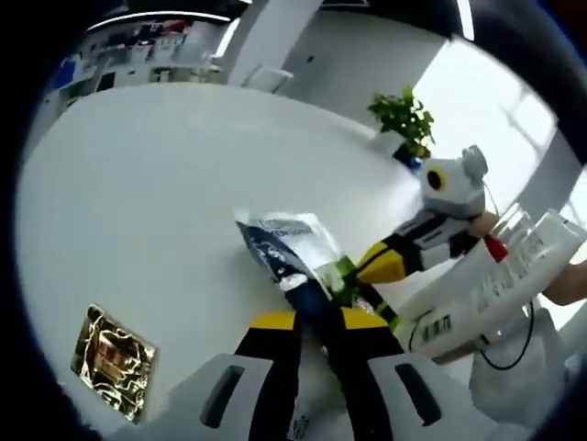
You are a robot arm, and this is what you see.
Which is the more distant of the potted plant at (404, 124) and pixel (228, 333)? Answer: the potted plant at (404, 124)
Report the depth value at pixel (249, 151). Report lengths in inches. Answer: 11.3 in
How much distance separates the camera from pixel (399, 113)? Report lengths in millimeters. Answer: 732 mm
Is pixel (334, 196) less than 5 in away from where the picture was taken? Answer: no
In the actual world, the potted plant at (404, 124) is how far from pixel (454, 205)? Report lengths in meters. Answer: 0.745 m
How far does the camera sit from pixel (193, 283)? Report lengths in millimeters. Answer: 118 mm
